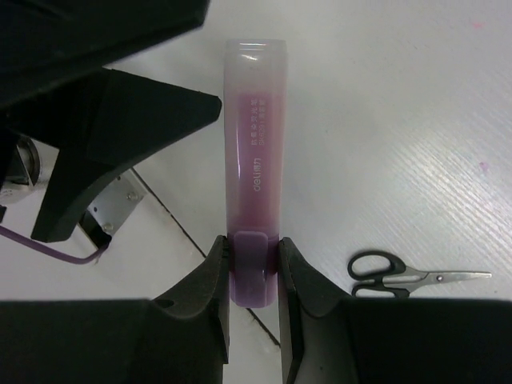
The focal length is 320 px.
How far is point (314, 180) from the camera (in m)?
0.304
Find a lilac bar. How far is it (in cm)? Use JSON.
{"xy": [254, 160], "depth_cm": 12.1}
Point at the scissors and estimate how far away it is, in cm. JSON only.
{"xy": [416, 278], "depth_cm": 28.1}
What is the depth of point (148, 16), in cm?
7.8
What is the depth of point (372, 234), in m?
0.291
